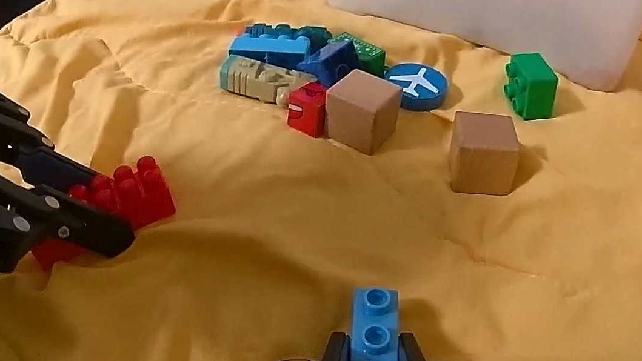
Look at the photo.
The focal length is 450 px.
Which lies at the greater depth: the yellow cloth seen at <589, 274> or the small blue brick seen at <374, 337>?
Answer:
the yellow cloth
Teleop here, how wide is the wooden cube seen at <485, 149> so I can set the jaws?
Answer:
approx. 31 millimetres
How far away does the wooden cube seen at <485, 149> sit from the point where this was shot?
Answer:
approx. 188 millimetres
